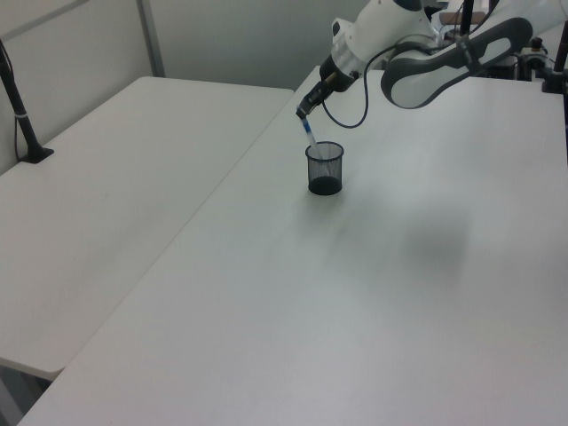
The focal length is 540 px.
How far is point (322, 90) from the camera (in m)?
1.119
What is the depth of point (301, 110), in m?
1.198
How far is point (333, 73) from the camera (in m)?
1.084
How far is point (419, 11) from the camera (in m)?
0.953
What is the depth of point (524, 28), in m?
0.859
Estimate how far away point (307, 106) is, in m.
1.141
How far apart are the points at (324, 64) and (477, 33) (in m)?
0.316
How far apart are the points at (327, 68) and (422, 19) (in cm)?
20.7
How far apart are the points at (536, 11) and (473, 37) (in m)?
0.098
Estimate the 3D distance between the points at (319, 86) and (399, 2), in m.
0.242
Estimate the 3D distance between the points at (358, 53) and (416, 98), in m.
0.149
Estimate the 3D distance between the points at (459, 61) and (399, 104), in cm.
12.5
